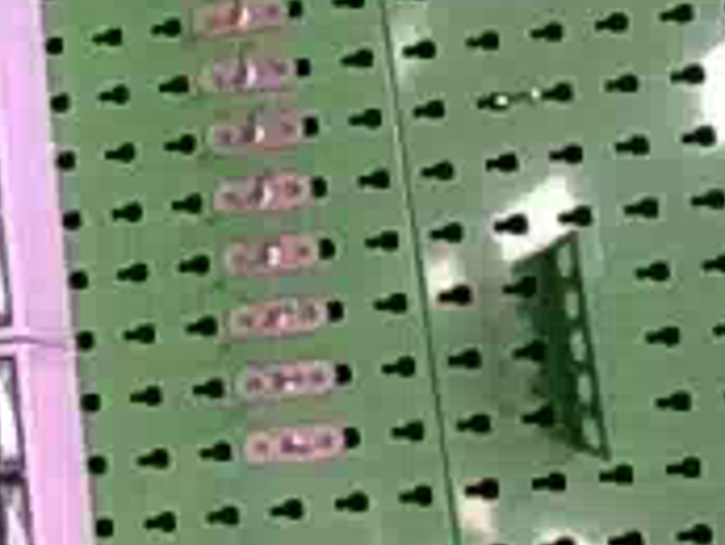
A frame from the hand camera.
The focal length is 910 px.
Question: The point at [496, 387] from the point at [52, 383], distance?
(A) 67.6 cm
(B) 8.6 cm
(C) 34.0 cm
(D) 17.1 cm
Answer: (C) 34.0 cm

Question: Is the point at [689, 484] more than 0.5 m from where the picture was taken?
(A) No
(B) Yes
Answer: (B) Yes

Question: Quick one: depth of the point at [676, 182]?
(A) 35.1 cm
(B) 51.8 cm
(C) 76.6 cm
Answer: (C) 76.6 cm

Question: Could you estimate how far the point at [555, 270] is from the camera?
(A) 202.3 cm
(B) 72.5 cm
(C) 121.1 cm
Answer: (B) 72.5 cm

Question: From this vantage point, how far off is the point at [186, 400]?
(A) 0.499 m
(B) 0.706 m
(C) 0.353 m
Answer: (B) 0.706 m

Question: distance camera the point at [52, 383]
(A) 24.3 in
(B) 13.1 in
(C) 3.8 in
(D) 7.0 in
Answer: (A) 24.3 in

